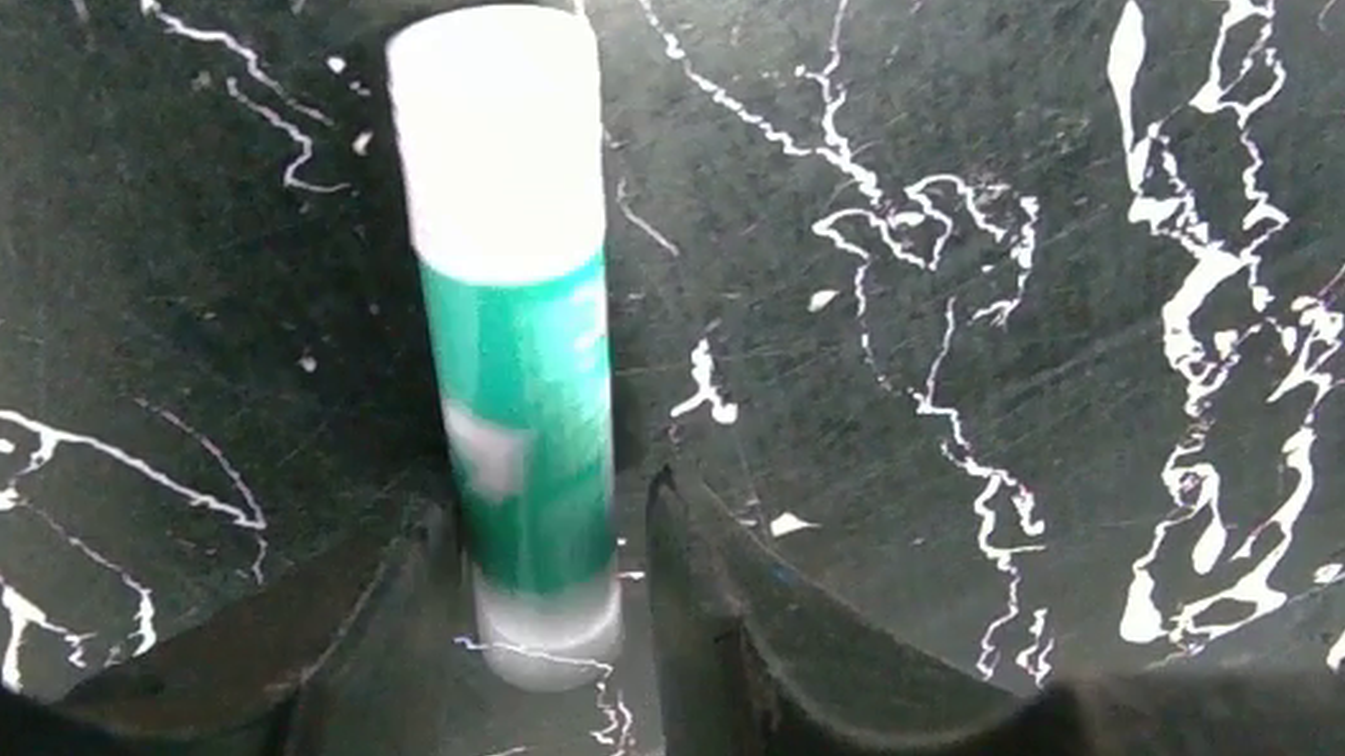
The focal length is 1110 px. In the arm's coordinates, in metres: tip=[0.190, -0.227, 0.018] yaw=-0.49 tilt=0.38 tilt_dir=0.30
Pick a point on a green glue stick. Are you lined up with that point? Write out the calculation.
Green glue stick: at (516, 340)
Where the gripper would land: (546, 479)
Gap right in the image ≈ -0.007 m
Gap up in the image ≈ 0.034 m
Image right, in the arm's axes = (cos(yaw), sin(yaw)) = (cos(-0.49), sin(-0.49)) = (0.882, -0.471)
Image up, in the arm's axes = (-sin(yaw), cos(yaw)) = (0.471, 0.882)
Move = gap right × image right + gap up × image up = -0.007 × (0.882, -0.471) + 0.034 × (0.471, 0.882) = (0.010, 0.033) m
Goal = tip + move = (0.190, -0.227) + (0.010, 0.033) = (0.200, -0.194) m
Length of the move = √(0.010² + 0.033²) = 0.034 m
Lined up (within 0.02 m)? 0.034 ≥ 0.02, so no
